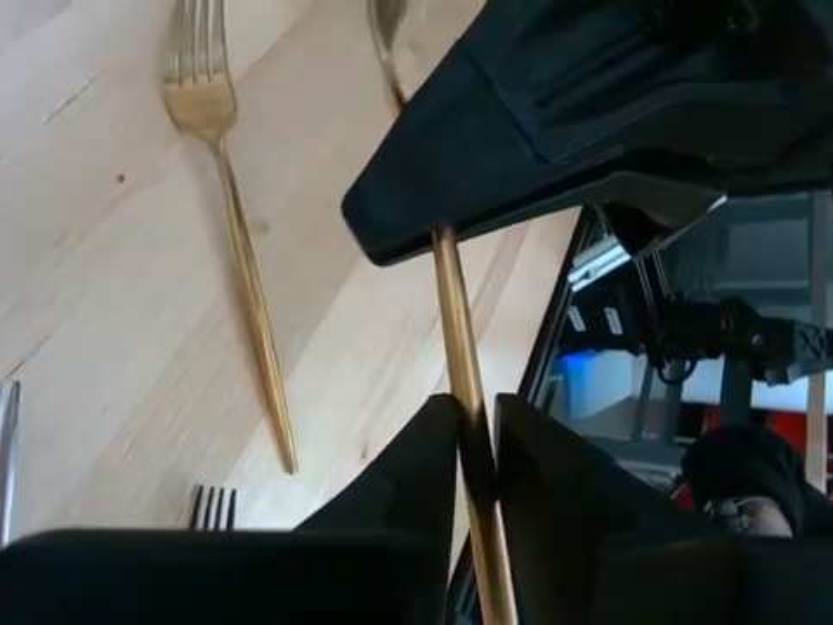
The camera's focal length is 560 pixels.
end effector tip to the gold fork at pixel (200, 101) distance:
5.9 inches
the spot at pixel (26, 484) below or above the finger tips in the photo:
below
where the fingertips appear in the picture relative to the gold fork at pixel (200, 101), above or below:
below
